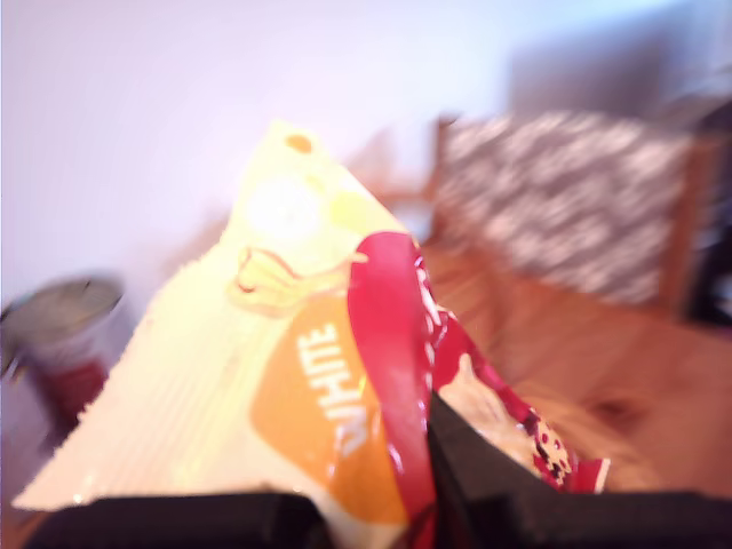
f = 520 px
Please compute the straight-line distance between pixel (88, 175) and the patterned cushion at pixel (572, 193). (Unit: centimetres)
Pixel (88, 175) and the patterned cushion at pixel (572, 193) are 47.6cm apart.

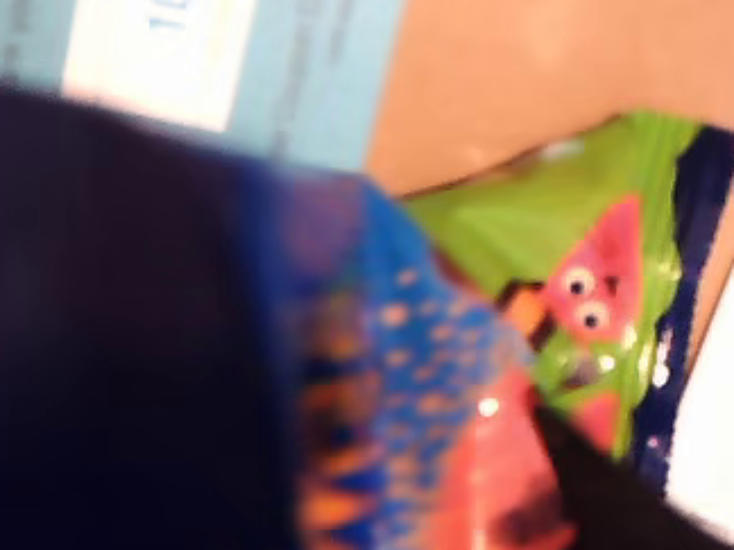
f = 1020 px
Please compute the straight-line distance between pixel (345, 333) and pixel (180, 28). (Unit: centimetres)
Pixel (345, 333) and pixel (180, 28) are 5.4cm apart.

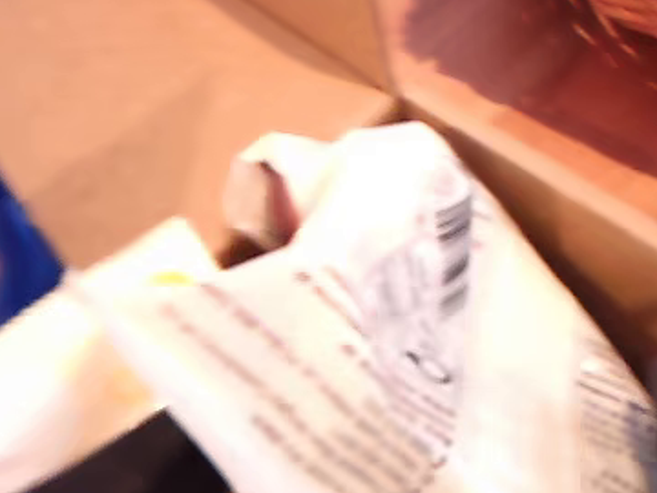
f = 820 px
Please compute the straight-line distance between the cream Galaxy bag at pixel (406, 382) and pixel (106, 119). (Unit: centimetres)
The cream Galaxy bag at pixel (406, 382) and pixel (106, 119) are 10.1cm apart.

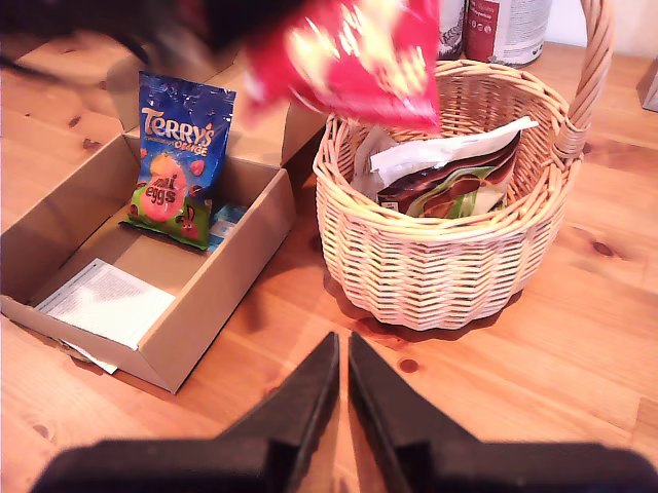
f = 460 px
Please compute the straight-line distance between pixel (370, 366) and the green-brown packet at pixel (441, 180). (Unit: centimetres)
Pixel (370, 366) and the green-brown packet at pixel (441, 180) are 24.9cm apart.

